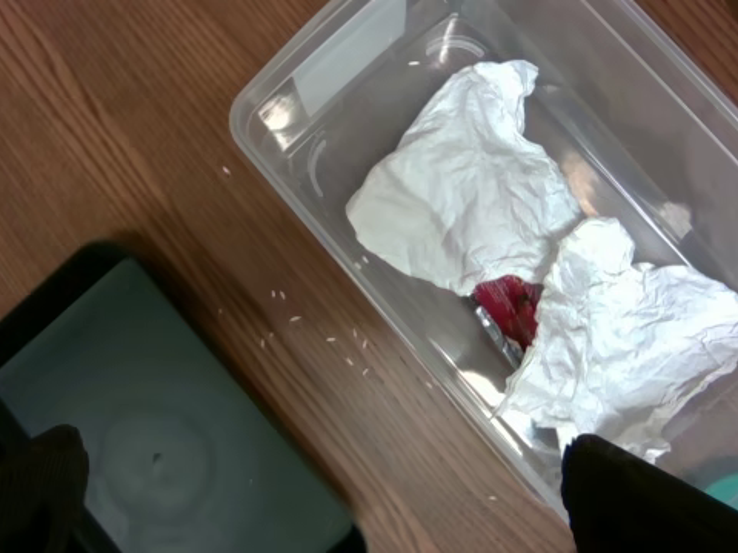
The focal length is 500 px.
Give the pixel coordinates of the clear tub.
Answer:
(294, 106)

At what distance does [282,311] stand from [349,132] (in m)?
0.132

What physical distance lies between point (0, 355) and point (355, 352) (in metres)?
0.252

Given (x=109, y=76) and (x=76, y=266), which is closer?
(x=76, y=266)

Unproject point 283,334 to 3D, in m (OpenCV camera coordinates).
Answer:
(-0.060, 0.040, 0.346)

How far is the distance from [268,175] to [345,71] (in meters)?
0.090

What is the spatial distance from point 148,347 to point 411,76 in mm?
263

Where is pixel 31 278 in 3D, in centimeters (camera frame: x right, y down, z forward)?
(-24.6, 0.2, 34.3)

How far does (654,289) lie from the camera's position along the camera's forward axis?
33.5 cm

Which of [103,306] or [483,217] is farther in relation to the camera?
[103,306]

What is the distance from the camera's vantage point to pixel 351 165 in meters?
0.343

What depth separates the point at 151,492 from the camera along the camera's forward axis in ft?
1.119

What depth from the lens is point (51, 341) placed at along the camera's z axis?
340 millimetres

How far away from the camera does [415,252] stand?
324 millimetres

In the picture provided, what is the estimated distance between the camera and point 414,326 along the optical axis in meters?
0.347

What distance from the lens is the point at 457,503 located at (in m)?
0.346

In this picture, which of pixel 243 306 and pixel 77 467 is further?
pixel 243 306

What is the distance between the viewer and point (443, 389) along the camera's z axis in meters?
0.347
